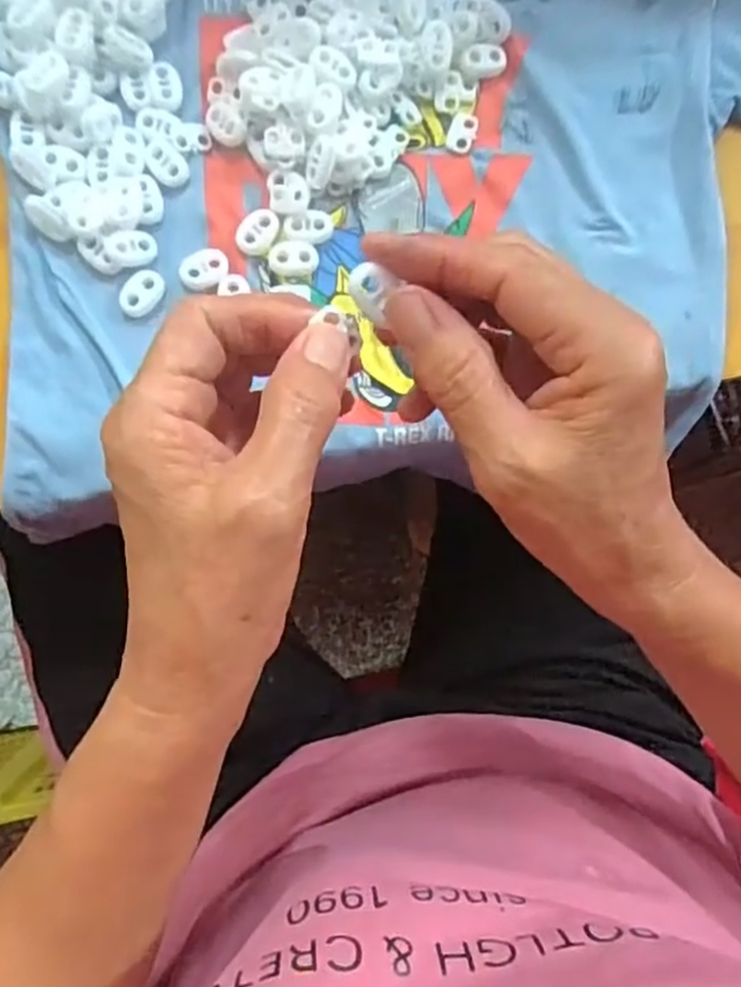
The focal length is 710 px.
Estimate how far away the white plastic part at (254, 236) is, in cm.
32.6
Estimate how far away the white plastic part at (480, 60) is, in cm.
33.5
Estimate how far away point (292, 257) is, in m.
0.324
